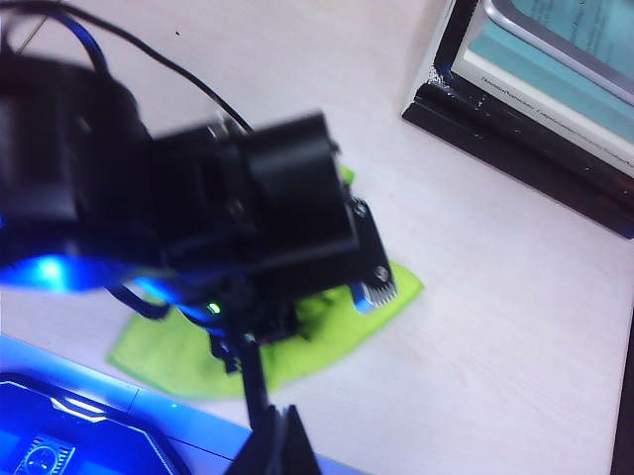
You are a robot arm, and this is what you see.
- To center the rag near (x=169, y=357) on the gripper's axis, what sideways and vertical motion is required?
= 11.2 centimeters left / 17.9 centimeters down
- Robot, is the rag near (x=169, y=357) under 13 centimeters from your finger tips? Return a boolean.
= false
